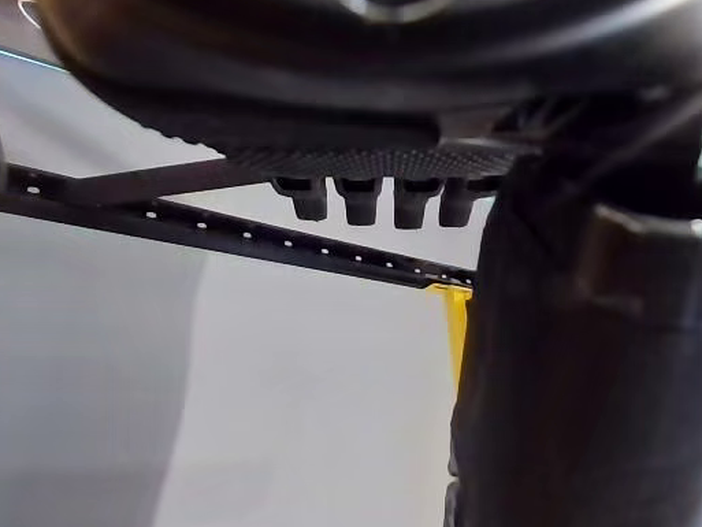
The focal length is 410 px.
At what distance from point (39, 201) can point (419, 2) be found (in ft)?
1.831

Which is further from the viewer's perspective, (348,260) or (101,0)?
(348,260)

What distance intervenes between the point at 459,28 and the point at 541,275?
0.106 ft

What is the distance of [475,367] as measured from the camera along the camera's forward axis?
66mm

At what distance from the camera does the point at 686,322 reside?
1.79 inches

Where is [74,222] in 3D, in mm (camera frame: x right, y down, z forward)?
(-320, -46, 500)

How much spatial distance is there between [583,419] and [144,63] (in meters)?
0.070

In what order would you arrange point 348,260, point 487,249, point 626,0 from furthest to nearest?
point 348,260, point 487,249, point 626,0

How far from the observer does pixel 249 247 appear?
56.8 cm

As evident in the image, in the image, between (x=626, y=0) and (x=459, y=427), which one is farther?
(x=459, y=427)

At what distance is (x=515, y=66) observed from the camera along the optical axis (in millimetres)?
46

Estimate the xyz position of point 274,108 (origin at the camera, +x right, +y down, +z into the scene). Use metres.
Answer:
(-0.010, -0.020, 0.054)

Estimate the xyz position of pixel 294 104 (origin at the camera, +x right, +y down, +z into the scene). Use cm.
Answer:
(-0.7, -2.0, 5.3)

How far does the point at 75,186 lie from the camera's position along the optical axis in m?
0.482

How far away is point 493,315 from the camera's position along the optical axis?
6.2 cm

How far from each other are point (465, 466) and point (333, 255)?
53.4cm

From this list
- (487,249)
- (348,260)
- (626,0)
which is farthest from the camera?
(348,260)

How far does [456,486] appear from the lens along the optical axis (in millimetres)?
75

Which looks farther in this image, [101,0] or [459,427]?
[459,427]

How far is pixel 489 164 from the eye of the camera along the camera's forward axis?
67 millimetres

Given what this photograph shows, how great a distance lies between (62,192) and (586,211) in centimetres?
56.3

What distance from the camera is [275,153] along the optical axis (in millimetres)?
67

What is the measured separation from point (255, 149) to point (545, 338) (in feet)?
0.170
